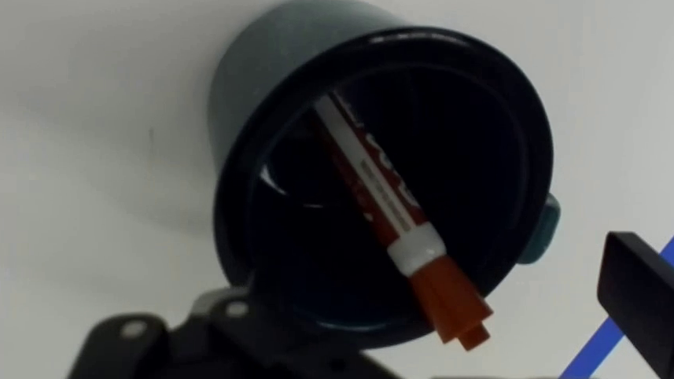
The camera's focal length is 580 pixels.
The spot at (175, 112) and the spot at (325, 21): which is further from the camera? spot at (175, 112)
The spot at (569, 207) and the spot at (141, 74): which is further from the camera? spot at (569, 207)
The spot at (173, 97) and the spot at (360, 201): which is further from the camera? spot at (173, 97)
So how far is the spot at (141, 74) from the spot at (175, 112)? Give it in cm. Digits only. 1.9
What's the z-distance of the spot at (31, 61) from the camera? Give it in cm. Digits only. 20.9
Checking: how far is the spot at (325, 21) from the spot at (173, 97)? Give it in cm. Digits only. 7.1
